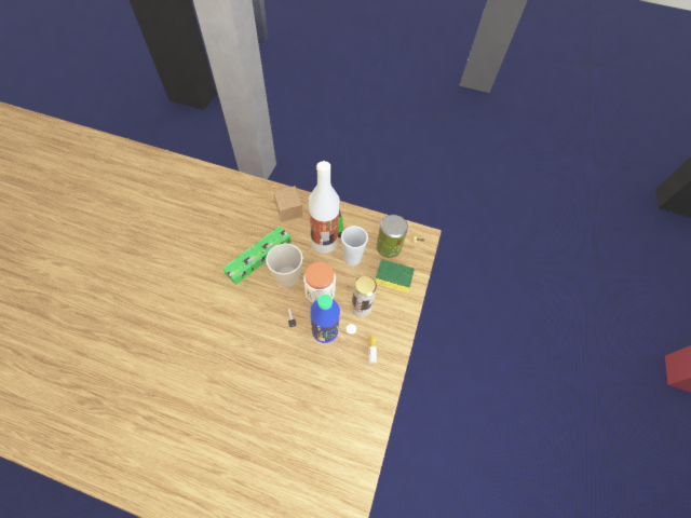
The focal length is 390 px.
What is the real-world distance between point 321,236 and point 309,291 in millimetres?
158

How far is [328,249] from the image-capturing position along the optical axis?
1077mm

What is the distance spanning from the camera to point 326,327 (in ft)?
2.829

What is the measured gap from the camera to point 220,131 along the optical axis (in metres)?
2.669

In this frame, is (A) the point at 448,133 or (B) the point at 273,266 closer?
(B) the point at 273,266

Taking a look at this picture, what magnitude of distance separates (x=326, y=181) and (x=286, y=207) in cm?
25.7

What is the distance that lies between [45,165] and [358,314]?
43.08 inches

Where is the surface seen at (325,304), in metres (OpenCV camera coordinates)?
(-0.042, 0.097, 0.813)

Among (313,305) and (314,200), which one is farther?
(314,200)

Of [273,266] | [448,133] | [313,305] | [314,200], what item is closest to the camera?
[313,305]

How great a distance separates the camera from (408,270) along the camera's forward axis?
3.376 feet

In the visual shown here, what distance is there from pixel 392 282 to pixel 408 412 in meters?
1.004

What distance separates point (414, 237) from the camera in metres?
1.108

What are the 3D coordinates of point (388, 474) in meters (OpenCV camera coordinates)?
(0.181, 0.912, 1.630)

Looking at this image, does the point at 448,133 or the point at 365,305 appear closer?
the point at 365,305

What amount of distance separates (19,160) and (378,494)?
1.775 metres

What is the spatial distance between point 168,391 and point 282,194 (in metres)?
0.587

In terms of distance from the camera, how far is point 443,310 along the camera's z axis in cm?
203.7

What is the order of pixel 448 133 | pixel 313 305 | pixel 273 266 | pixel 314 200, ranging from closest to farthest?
pixel 313 305 < pixel 314 200 < pixel 273 266 < pixel 448 133

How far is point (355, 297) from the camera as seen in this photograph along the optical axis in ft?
2.983

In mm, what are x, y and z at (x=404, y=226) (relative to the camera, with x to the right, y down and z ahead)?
(155, -87, 1014)

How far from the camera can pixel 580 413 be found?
179.4 centimetres

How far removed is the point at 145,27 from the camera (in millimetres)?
2348
